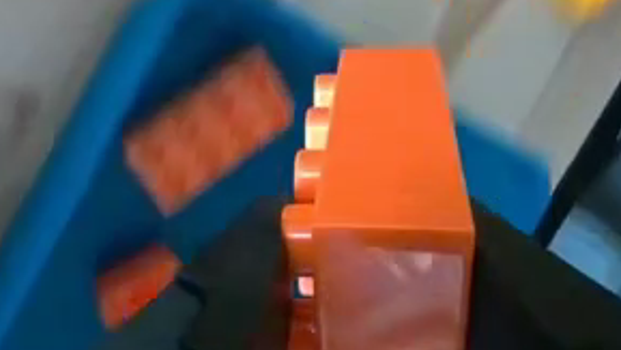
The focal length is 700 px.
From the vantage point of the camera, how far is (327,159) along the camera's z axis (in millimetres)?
98

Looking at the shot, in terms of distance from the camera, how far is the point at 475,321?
8.2 centimetres

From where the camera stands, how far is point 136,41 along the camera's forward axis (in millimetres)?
217

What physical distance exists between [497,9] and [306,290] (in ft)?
0.900

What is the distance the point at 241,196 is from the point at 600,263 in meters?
0.259

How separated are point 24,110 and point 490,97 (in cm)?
22.1

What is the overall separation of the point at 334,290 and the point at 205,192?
0.217m

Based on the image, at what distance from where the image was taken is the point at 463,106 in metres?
0.348

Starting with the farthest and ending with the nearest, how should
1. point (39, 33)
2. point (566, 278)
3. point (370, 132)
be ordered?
point (39, 33) → point (370, 132) → point (566, 278)

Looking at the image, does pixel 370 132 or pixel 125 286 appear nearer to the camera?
pixel 370 132

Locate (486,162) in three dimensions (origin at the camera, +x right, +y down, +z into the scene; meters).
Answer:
(0.072, -0.006, 0.286)

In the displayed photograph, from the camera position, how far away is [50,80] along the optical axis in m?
0.256

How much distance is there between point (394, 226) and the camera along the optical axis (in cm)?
8.4

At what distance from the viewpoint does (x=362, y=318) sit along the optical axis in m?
0.087

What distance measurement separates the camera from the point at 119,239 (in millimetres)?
290

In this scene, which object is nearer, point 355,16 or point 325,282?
point 325,282

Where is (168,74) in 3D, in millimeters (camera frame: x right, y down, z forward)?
(-54, -38, 261)

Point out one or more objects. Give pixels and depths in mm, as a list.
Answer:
- orange brick [383,230]: 84 mm
